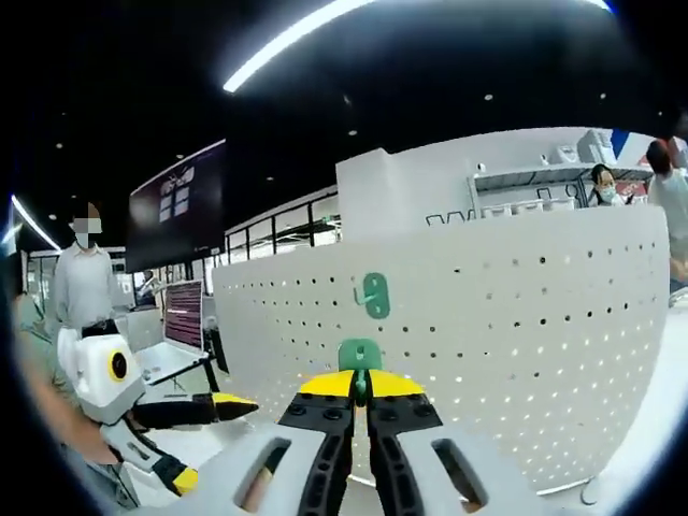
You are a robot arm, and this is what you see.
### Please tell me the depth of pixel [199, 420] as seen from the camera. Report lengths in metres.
Around 0.141 m.

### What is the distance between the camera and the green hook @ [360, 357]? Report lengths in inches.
Around 4.7 in.

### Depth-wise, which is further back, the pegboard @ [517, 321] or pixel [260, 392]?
Pixel [260, 392].

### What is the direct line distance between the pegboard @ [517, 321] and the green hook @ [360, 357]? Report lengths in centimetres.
Around 13.7 cm.

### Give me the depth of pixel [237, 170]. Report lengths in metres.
Around 2.804 m.

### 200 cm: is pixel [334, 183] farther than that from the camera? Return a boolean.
True

